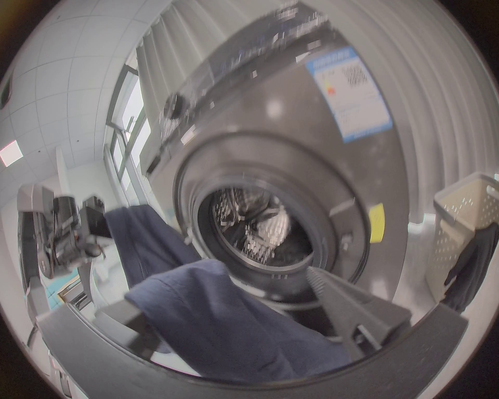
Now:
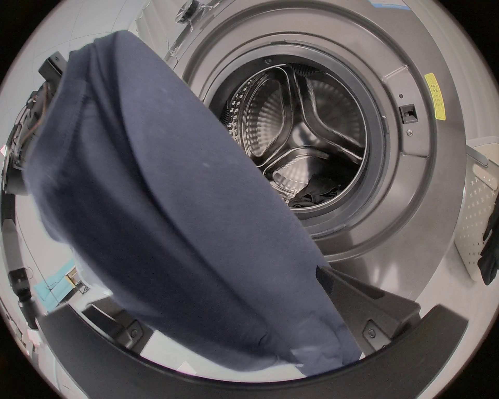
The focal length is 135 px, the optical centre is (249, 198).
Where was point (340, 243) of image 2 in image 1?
[299, 299]
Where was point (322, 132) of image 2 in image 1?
hidden
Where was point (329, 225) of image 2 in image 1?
[289, 289]
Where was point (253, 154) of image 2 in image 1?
[240, 209]
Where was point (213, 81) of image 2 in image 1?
[202, 187]
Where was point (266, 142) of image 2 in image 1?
[250, 200]
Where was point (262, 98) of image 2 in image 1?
hidden
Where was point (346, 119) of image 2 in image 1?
hidden
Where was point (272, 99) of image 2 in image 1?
hidden
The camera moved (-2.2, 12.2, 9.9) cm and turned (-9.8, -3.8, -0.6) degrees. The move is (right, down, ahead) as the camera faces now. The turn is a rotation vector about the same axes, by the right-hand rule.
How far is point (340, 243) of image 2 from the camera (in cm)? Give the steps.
Match in image 1: (299, 299)
Lens distortion: too large to triangulate
Depth by eye ≈ 20.3 cm
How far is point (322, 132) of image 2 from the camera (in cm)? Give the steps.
Match in image 1: hidden, so can't triangulate
Depth by eye ≈ 36.6 cm
